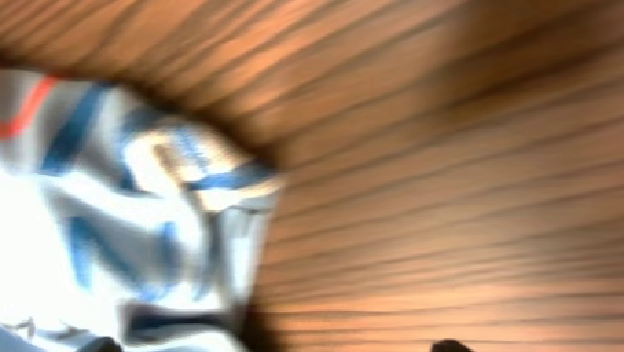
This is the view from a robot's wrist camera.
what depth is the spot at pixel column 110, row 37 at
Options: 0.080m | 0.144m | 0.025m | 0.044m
0.144m
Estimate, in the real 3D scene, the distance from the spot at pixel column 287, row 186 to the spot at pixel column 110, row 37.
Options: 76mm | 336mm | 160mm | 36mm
76mm
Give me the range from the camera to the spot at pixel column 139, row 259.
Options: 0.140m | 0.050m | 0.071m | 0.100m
0.140m
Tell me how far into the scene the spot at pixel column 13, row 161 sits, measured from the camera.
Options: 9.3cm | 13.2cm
13.2cm
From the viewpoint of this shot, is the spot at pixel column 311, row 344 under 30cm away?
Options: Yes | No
Yes
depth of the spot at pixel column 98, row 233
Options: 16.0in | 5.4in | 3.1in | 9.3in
5.4in
